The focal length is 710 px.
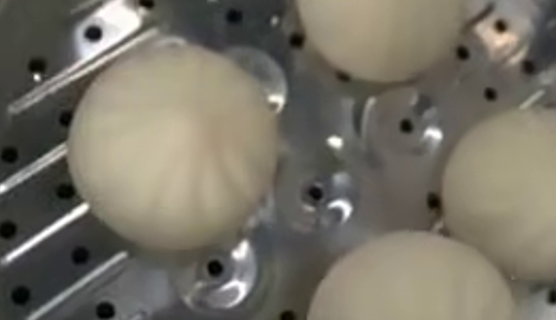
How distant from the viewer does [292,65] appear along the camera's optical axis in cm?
30.0

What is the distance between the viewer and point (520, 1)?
1.004 feet

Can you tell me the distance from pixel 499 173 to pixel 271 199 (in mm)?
93

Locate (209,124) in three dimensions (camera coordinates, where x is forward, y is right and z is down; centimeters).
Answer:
(24.7, -2.2, -1.2)

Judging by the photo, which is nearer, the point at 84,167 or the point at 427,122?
the point at 84,167

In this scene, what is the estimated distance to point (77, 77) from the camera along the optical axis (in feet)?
0.951

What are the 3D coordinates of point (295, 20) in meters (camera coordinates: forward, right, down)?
(0.304, 0.008, -0.058)

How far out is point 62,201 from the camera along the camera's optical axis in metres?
0.279

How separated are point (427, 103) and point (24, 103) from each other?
160 millimetres

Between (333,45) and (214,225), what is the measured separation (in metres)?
0.085

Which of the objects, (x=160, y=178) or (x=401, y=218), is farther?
(x=401, y=218)

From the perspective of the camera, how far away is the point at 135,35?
0.295 meters

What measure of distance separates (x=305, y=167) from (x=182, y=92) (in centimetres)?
6.7

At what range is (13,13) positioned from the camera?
0.290 metres

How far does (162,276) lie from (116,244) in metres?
0.021

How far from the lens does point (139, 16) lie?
29.7 centimetres

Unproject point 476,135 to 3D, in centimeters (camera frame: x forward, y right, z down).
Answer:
(29.0, 8.4, -1.0)

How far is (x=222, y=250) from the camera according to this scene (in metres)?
0.281

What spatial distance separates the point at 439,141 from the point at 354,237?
0.056 meters

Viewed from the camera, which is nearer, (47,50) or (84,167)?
(84,167)

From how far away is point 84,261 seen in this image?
0.275 meters
